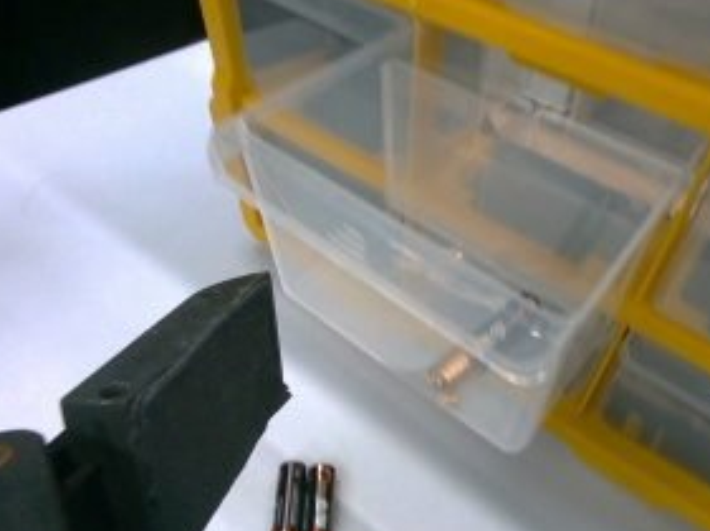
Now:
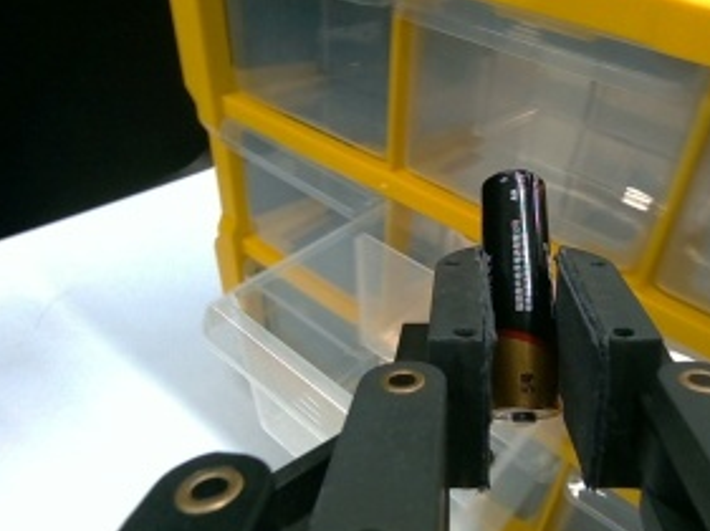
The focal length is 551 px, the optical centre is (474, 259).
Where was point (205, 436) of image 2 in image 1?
hidden
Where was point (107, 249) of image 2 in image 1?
[89, 130]
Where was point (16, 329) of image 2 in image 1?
[0, 215]
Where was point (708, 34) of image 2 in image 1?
out of view
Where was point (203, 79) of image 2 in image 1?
out of view
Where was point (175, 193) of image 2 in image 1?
[158, 71]
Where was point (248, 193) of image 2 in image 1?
[243, 42]
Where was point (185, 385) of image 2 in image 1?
[191, 268]
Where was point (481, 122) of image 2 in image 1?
out of view
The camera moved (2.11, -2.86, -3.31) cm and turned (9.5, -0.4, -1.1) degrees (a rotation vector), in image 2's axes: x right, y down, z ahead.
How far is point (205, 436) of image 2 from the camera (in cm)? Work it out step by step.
Same point in image 1: hidden, so can't triangulate
Estimated depth ≈ 37.0 cm
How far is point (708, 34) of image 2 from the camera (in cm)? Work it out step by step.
Same point in image 1: out of view, so can't triangulate
Estimated depth ≈ 14.7 cm
